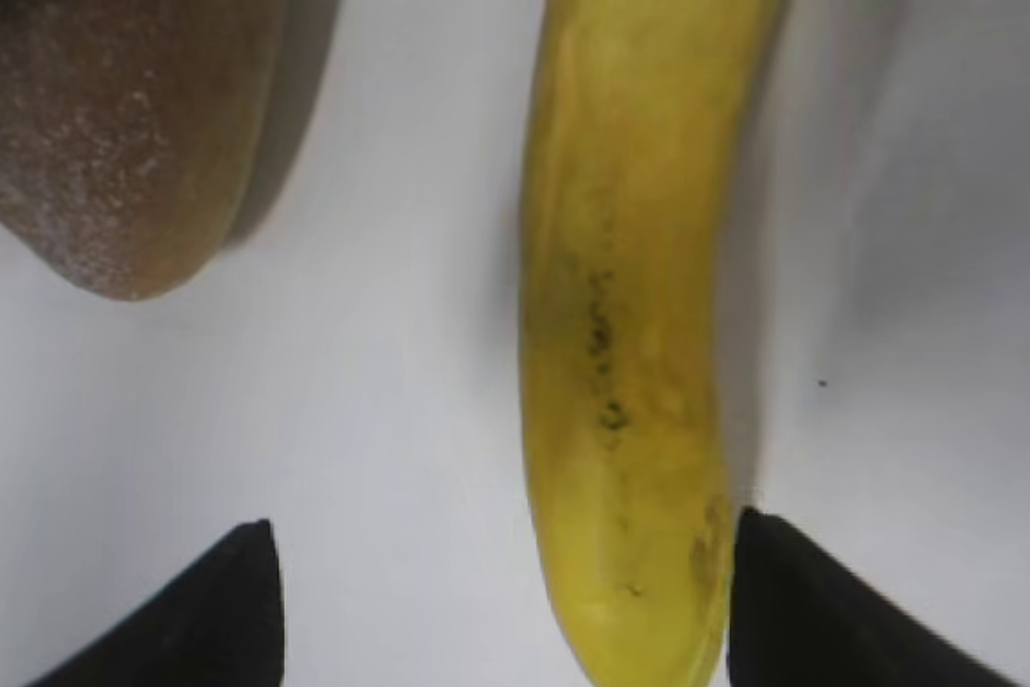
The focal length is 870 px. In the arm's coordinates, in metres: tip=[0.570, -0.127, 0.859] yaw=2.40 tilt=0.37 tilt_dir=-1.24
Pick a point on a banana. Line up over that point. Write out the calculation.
Banana: at (633, 358)
Where the gripper would land: (559, 501)
Offset right in the picture ≈ 0.012 m
Offset up in the picture ≈ 0.026 m
Picture right, in the arm's axes = (cos(yaw), sin(yaw)) = (cos(2.40), sin(2.40)) = (-0.737, 0.675)
Picture up, in the arm's axes = (-sin(yaw), cos(yaw)) = (-0.675, -0.737)
Move = offset right × picture right + offset up × picture up = 0.012 × (-0.737, 0.675) + 0.026 × (-0.675, -0.737) = (-0.026, -0.011) m
New position = tip + move = (0.570, -0.127) + (-0.026, -0.011) = (0.544, -0.138) m
Distance to move = √((-0.026)² + (-0.011)²) = 0.028 m
Lined up to begin with (within 0.02 m)? 0.028 ≥ 0.02, so no
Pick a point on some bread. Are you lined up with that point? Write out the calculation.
Bread: at (117, 145)
Where the gripper would land: (559, 501)
Offset right in the picture ≈ -0.072 m
Offset up in the picture ≈ 0.058 m
Picture right, in the arm's axes = (cos(yaw), sin(yaw)) = (cos(2.40), sin(2.40)) = (-0.737, 0.675)
Picture up, in the arm's axes = (-sin(yaw), cos(yaw)) = (-0.675, -0.737)
Move = offset right × picture right + offset up × picture up = -0.072 × (-0.737, 0.675) + 0.058 × (-0.675, -0.737) = (0.014, -0.091) m
New position = tip + move = (0.570, -0.127) + (0.014, -0.091) = (0.584, -0.218) m
Distance to move = √(0.014² + (-0.091)²) = 0.092 m
Lined up (within 0.02 m)? 0.092 ≥ 0.02, so no
